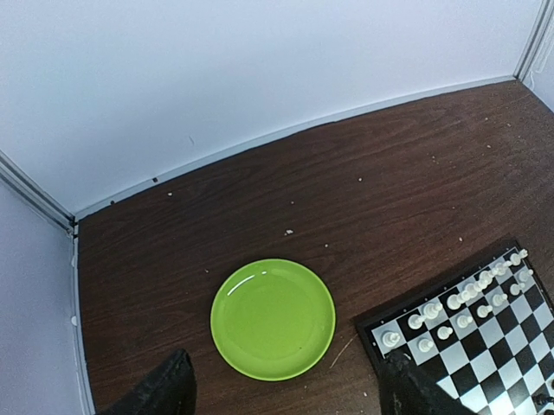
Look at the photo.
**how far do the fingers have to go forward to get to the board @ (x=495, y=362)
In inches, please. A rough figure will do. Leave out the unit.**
4

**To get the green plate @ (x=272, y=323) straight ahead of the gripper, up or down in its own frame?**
down

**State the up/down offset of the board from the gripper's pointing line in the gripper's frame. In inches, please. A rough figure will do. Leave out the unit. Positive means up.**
-7

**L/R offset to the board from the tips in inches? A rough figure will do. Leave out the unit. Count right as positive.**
+10

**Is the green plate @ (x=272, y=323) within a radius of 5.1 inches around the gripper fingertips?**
No.

